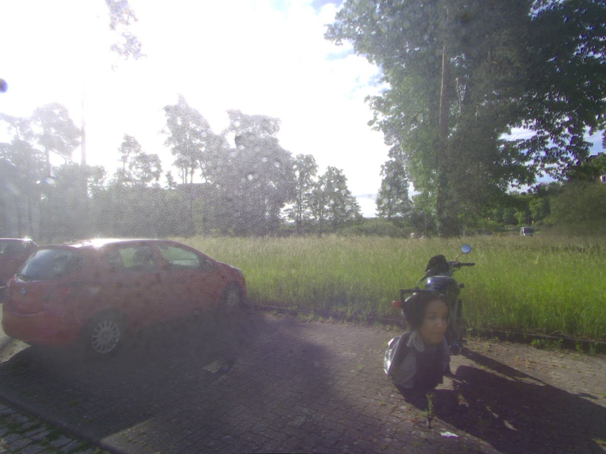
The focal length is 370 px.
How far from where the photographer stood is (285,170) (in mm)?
57303

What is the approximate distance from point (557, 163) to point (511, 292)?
23.3 meters

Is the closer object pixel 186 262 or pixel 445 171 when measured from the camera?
pixel 186 262

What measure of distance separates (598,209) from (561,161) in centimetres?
6685

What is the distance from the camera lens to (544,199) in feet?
85.3

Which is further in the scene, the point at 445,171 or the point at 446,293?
the point at 445,171

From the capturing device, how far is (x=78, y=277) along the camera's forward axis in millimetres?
4338

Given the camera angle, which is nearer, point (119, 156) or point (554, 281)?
point (554, 281)

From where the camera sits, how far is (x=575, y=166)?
2372cm

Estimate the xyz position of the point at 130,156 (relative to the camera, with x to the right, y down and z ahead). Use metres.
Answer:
(-35.97, -14.11, 75.29)

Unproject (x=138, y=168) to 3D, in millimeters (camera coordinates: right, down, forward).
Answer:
(-34402, -11719, 75571)

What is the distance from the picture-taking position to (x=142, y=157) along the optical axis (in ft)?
240

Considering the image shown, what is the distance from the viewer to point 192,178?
54744 millimetres

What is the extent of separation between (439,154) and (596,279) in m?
19.7

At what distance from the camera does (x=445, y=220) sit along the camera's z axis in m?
23.8

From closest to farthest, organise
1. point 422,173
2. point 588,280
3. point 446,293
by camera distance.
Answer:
point 446,293 → point 588,280 → point 422,173

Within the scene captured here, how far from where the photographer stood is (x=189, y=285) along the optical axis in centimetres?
574

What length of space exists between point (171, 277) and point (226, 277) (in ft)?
4.19

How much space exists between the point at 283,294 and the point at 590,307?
4.89m

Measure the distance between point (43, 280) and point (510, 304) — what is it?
6.42 m

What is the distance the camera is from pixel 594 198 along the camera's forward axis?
77108 millimetres

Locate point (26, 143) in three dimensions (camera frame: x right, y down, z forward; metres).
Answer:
(-46.18, -13.31, 59.51)

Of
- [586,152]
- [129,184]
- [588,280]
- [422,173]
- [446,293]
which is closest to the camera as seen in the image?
[446,293]
